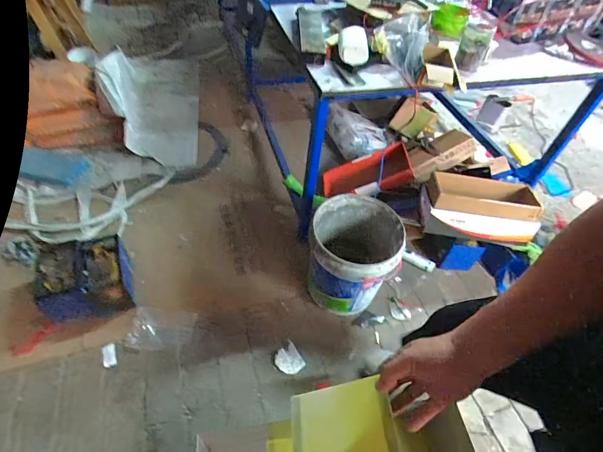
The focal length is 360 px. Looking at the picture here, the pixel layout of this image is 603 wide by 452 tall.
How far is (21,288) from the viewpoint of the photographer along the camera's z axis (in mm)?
1336

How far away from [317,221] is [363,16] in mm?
664

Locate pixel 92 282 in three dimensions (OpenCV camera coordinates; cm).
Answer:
(-69.4, 18.8, 120.8)

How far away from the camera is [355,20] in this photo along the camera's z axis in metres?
1.133

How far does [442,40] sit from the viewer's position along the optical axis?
1097 millimetres

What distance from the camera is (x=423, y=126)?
1991mm

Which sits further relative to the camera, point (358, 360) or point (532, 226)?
point (532, 226)

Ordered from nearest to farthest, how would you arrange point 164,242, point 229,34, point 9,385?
1. point 9,385
2. point 164,242
3. point 229,34

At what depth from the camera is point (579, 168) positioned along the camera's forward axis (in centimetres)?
203.7

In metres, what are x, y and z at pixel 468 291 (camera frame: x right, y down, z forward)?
(0.678, 0.268, 1.483)

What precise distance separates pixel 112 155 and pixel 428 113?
1.655 meters

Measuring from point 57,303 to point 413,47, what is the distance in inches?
53.75

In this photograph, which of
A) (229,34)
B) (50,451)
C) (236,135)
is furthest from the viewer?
(229,34)

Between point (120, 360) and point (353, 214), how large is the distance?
0.923m

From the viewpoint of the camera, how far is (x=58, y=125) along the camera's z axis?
173.1 cm

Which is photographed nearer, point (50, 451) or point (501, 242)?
point (50, 451)

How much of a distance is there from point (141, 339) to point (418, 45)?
125.7cm

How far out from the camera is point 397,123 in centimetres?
194.0

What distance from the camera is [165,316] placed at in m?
1.277

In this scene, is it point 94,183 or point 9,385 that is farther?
point 94,183

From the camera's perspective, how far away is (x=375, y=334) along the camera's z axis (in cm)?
132.3

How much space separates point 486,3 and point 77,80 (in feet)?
6.061

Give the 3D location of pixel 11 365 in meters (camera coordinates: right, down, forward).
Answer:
(-0.933, 0.450, 1.172)
